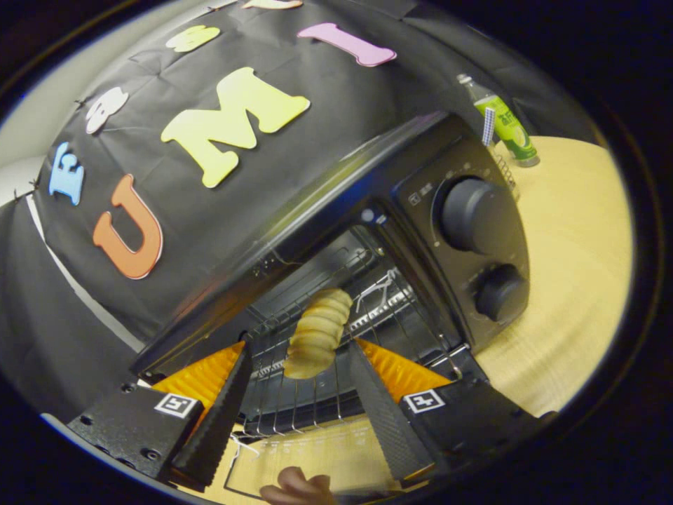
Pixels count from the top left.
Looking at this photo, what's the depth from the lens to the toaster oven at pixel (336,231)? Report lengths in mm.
About 89 mm
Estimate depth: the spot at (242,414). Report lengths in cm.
About 18.4 cm
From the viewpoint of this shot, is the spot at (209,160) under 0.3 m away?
No
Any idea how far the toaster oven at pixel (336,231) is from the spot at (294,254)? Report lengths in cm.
About 2.0 cm
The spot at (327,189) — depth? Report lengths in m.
About 0.088 m
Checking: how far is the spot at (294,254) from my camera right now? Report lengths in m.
About 0.091 m
